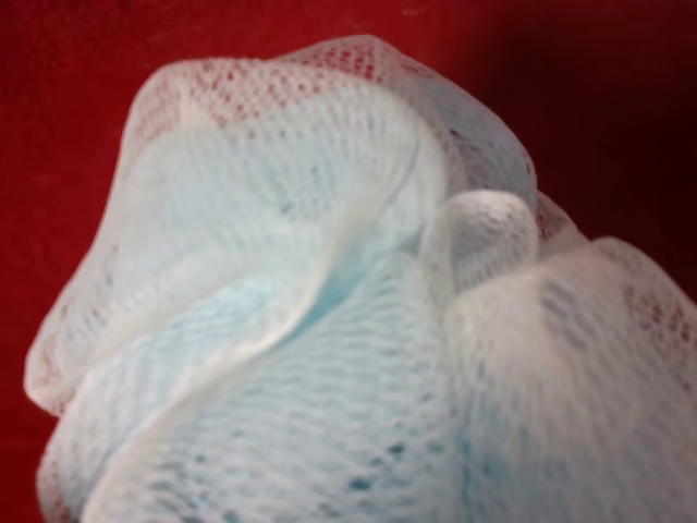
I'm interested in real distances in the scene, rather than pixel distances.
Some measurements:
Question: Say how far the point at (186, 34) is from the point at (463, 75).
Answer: 8.3 centimeters

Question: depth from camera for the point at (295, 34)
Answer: 19.6 centimeters

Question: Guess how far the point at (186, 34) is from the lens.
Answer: 19.7 centimeters

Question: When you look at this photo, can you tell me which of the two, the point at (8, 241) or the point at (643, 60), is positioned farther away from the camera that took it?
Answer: the point at (8, 241)

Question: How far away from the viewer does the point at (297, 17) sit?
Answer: 19.4 centimeters

